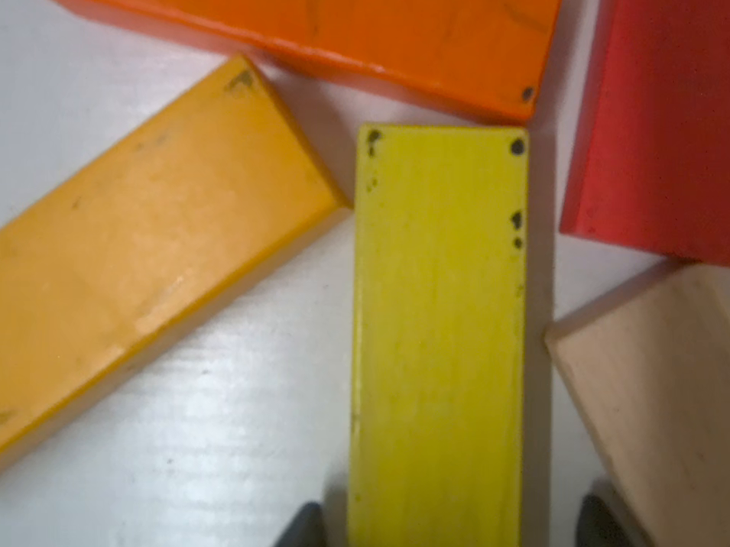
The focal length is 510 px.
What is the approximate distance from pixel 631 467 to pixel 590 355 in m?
0.019

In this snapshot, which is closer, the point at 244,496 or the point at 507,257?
the point at 507,257

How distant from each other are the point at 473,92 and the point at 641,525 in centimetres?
7.6

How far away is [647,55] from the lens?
79 millimetres

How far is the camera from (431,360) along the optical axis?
8.5cm

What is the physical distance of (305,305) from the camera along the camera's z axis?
105mm

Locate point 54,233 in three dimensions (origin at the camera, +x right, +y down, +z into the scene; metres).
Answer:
(-0.051, -0.007, 0.095)

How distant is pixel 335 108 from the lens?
101 millimetres

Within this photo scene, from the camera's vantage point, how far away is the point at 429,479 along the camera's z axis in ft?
0.280

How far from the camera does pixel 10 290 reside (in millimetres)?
97

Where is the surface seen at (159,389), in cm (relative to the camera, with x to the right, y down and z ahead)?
(-3.9, 2.1, 10.9)

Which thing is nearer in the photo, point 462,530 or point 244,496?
point 462,530

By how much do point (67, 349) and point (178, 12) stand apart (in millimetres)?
56

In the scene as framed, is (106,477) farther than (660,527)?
Yes

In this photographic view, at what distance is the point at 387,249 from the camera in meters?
0.085

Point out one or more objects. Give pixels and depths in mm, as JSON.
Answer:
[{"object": "yellow block", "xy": [439, 347], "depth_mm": 84}]

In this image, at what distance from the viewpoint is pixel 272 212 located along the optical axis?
0.091 meters
